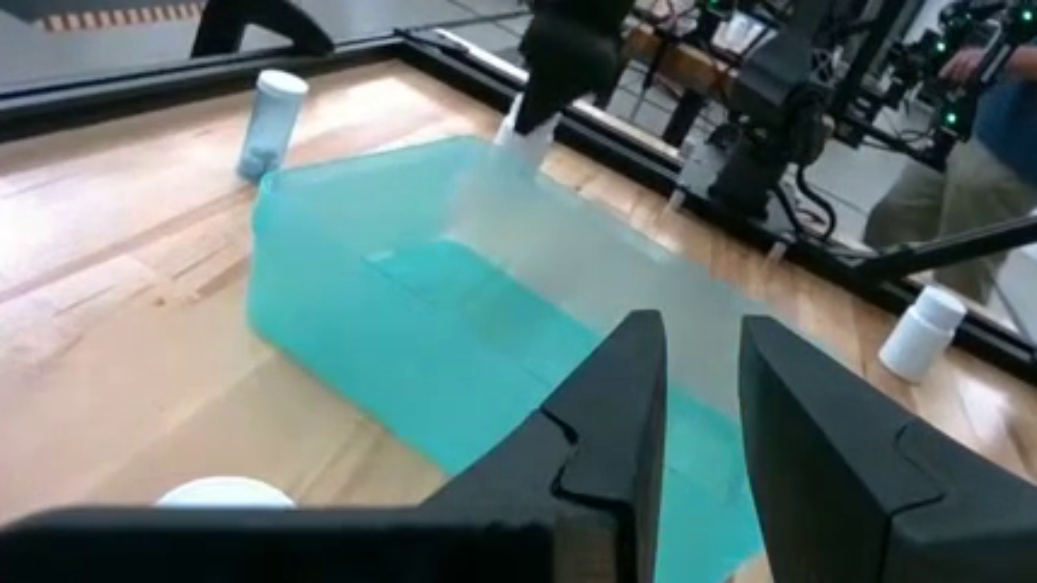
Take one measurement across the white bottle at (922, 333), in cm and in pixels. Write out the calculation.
Real size ≈ 7.5 cm
Opposite edges: (895, 371), (951, 296)
Size in the image = √((951 − 895)² + (371 − 296)²) = 94 px
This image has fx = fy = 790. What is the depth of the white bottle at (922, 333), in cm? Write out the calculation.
Distance from the camera = focal length × real size / size in the image = 790 × 7.5 / 94 = 63.0 cm
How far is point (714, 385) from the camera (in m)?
0.479
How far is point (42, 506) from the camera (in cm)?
23.7
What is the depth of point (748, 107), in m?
0.728
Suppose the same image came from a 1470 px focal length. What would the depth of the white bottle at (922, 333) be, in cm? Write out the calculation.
Distance from the camera = focal length × real size / size in the image = 1470 × 7.5 / 94 = 117.3 cm
